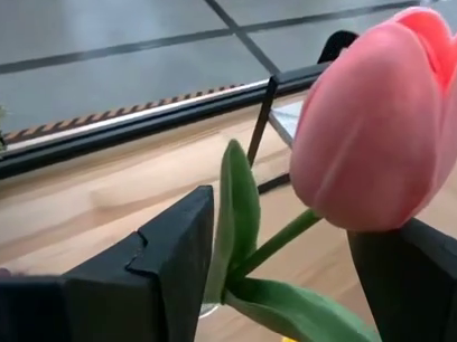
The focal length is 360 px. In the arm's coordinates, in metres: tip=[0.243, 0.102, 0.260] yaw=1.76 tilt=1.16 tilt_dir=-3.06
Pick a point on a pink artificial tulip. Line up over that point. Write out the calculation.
Pink artificial tulip: pixel (384, 124)
Where the gripper would land: (285, 206)
Error right in the picture ≈ 0.002 m
Error up in the picture ≈ -0.017 m (measured parallel to the ground, though from here the point appears above the landing spot)
Picture right, in the arm's axes = (cos(yaw), sin(yaw)) = (cos(1.76), sin(1.76)) = (-0.188, 0.982)
Picture up, in the arm's axes = (-sin(yaw), cos(yaw)) = (-0.982, -0.188)
Move = error right × picture right + error up × picture up = 0.002 × (-0.188, 0.982) + (-0.017) × (-0.982, -0.188) = (0.016, 0.005) m
Target = tip + move = (0.243, 0.102) + (0.016, 0.005) = (0.259, 0.107) m
Length of the move = √(0.016² + 0.005²) = 0.017 m
Lined up before the move (within 0.02 m)? 0.017 < 0.02, so yes
